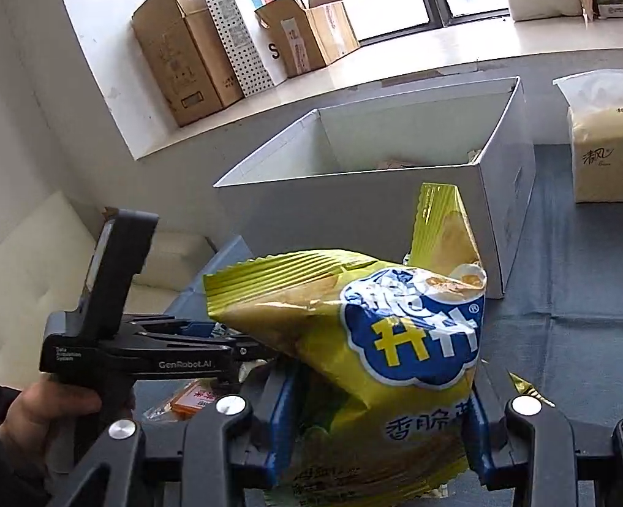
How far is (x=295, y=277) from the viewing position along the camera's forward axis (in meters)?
0.100

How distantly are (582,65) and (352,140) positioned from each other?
1.062 ft

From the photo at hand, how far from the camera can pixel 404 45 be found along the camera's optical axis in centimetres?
71.2

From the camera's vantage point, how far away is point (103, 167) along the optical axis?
3.647 feet

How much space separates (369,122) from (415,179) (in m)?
0.255

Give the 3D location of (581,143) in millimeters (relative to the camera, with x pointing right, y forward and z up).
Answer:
(241, 265, 100)

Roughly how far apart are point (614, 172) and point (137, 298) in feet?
4.254

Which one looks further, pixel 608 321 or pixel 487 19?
pixel 487 19

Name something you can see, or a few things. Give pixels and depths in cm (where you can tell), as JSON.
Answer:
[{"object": "white box", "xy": [382, 206], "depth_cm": 27.6}, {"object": "yellow chip bag", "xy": [377, 352], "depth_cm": 8.2}, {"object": "cream sofa", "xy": [14, 280]}]

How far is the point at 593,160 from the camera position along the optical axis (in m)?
0.267

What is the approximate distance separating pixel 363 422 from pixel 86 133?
129.1cm

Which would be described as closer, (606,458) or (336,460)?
(606,458)

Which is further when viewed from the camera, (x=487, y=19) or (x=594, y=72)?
(x=487, y=19)

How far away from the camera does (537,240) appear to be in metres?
0.297

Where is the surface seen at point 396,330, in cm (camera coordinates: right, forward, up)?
(1.9, 8.3, -1.8)

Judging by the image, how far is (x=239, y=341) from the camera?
0.889 ft

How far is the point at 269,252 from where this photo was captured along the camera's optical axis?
41.9 centimetres

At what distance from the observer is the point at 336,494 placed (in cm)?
9.8
